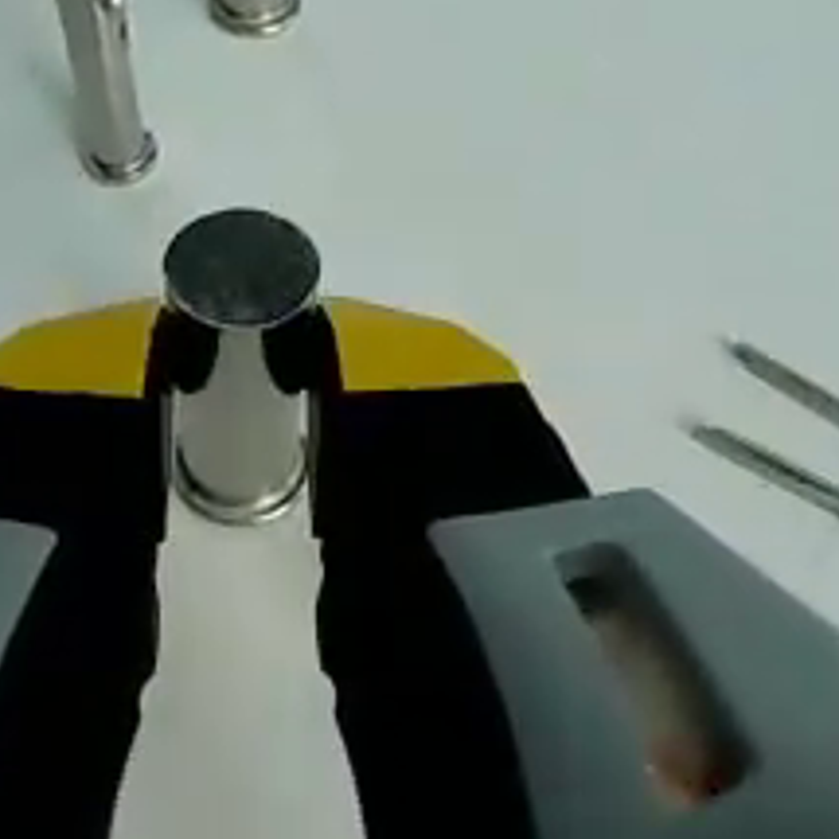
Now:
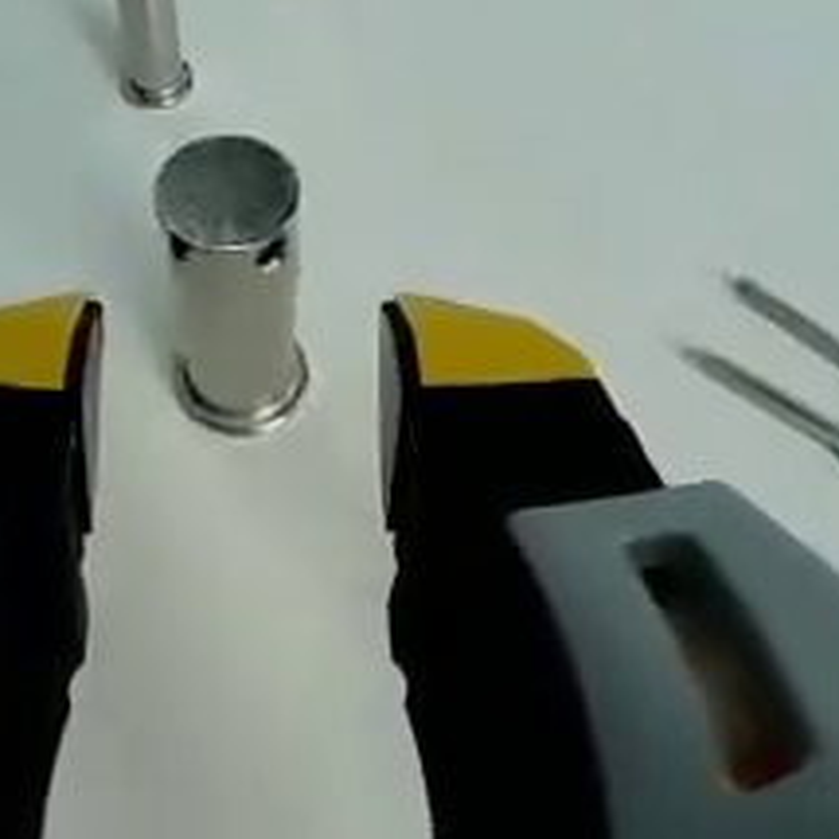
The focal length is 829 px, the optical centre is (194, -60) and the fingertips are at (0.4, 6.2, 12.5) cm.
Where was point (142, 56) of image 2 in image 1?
[102, 131]
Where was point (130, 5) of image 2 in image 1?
[87, 79]
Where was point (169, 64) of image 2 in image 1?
[132, 137]
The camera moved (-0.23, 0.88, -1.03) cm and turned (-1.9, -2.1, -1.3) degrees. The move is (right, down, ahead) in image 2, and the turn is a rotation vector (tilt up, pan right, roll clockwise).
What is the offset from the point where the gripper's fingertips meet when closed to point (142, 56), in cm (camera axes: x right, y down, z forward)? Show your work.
Same point in image 1: (102, 131)
Lens distortion: too large to triangulate
Depth ~ 19.9 cm
Right of the camera = (x - centre x) * depth / focal length = (142 - 194) * 19.9 / 829 = -1.2 cm
Down from the camera = (y - centre y) * depth / focal length = (56 - (-60)) * 19.9 / 829 = 2.8 cm
From the fingertips = (right, down, depth) - fingertips = (-1.2, 2.8, 19.9) - (0.4, 6.2, 12.5) = (-1.6, -3.4, 7.4) cm
Is that point where the fingertips would close? no
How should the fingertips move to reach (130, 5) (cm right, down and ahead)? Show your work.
Same point in image 1: (87, 79)
Lens distortion: small
With the camera's turn undone = (87, 79) rotated by (1.9, 2.1, 1.3) degrees = (115, 48)
Parallax in y = 48 - 5 = 43 px
Pixels from centre = 48 - (-60) = 108 px
Depth = (focal length * move down - pixels from centre * move ahead) / parallax = (829 * 0.88 - 108 * (-1.03)) / 43 = (729.52 - (-111.24)) / 43 = 840.76 / 43 = 19.6 cm
Right of the camera = (x - centre x) * depth / focal length = (130 - 194) * 19.6 / 829 = -1.5 cm
Down from the camera = (y - centre y) * depth / focal length = (5 - (-60)) * 19.6 / 829 = 1.5 cm
From the fingertips = (right, down, depth) - fingertips = (-1.5, 1.5, 19.6) - (0.4, 6.2, 12.5) = (-1.9, -4.7, 7.1) cm
Is that point where the fingertips would close? no
